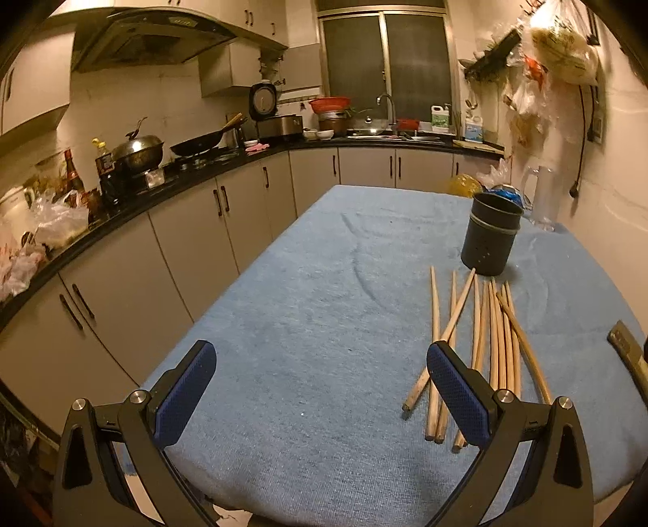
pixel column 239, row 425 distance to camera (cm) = 16.0
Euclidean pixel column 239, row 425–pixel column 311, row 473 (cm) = 6.8
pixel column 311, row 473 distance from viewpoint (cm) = 12.8
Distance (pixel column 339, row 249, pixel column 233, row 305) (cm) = 18.2
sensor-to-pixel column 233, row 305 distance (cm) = 28.3
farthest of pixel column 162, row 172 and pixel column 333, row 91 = pixel column 333, row 91
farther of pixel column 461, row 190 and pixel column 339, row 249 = pixel column 461, row 190
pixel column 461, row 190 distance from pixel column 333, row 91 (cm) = 163.6
